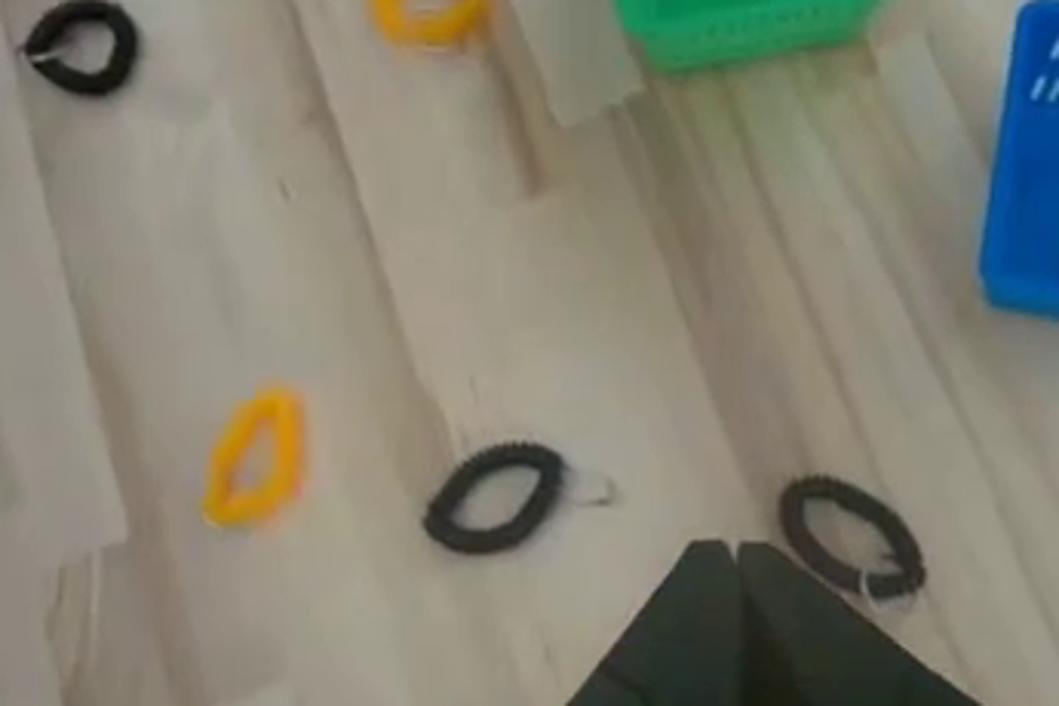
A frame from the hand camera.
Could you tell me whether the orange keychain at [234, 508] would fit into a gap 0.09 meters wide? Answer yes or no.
yes
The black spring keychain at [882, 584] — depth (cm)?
38.5 centimeters
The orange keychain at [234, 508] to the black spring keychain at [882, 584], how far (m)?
0.268 meters
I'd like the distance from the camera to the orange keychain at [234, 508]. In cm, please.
41.7 centimeters
